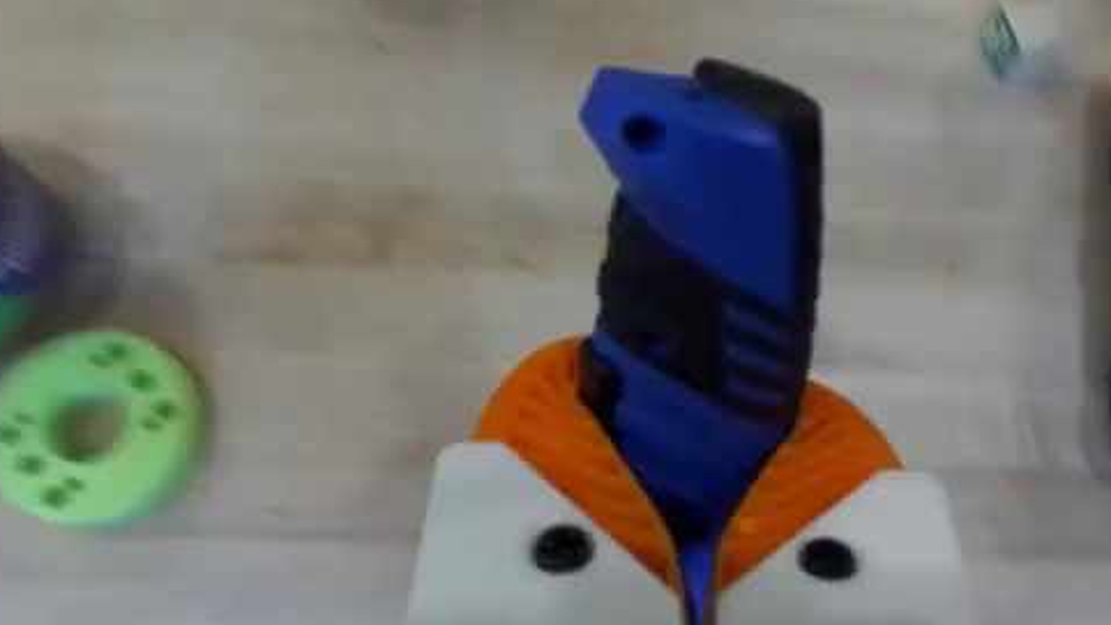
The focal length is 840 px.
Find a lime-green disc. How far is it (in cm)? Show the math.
Pixel: (104, 365)
Edges: (95, 333), (95, 526)
Apparent span = 526 - 333 = 193 px
Physical span ≈ 9.1 cm
Distance from the camera = focal length * physical span / apparent span = 840 * 9.1 / 193 = 39.6 cm
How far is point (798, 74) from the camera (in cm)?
51.0
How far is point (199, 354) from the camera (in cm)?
42.3
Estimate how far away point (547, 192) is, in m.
0.470
